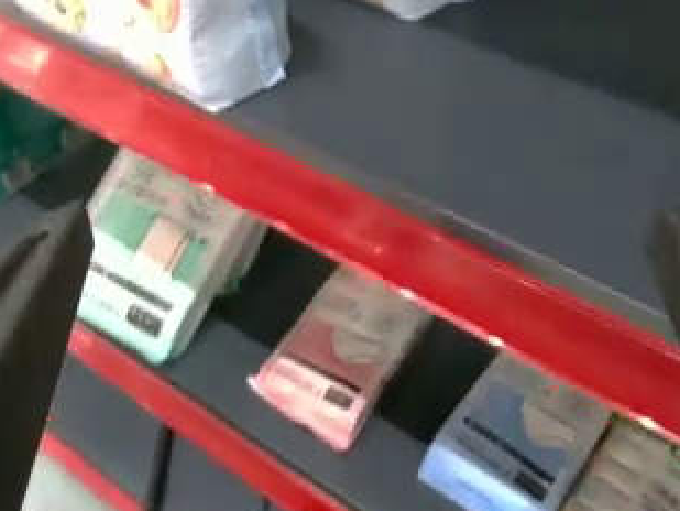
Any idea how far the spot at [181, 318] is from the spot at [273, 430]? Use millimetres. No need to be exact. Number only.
150
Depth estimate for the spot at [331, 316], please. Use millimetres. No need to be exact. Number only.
766
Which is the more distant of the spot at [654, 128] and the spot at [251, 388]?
spot at [251, 388]
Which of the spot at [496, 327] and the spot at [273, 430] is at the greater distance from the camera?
spot at [273, 430]
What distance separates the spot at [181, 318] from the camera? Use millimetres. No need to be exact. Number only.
746
